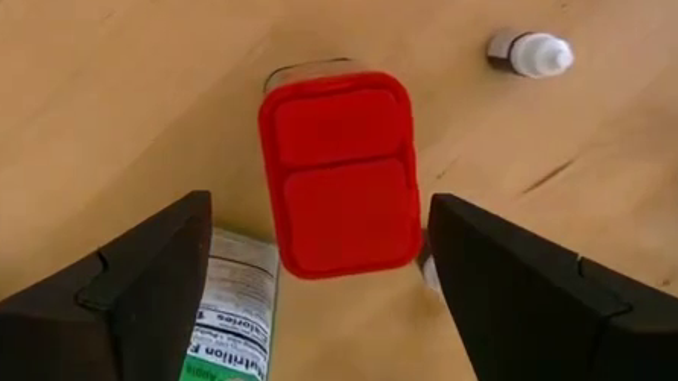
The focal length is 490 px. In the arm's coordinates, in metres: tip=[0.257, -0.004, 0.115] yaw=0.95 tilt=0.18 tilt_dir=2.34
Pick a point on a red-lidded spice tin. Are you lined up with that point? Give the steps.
Red-lidded spice tin: pixel (341, 172)
Spot straight below the gripper: (301, 164)
Offset right in the picture ≈ 0.013 m
Offset up in the picture ≈ -0.002 m
Picture right, in the arm's axes = (cos(yaw), sin(yaw)) = (cos(0.95), sin(0.95)) = (0.582, 0.813)
Picture up, in the arm's axes = (-sin(yaw), cos(yaw)) = (-0.813, 0.582)
Move = offset right × picture right + offset up × picture up = 0.013 × (0.582, 0.813) + (-0.002) × (-0.813, 0.582) = (0.009, 0.009) m
New position = tip + move = (0.257, -0.004) + (0.009, 0.009) = (0.266, 0.005) m
Length of the move = √(0.009² + 0.009²) = 0.013 m
Lined up (within 0.02 m)? 0.013 < 0.02, so yes
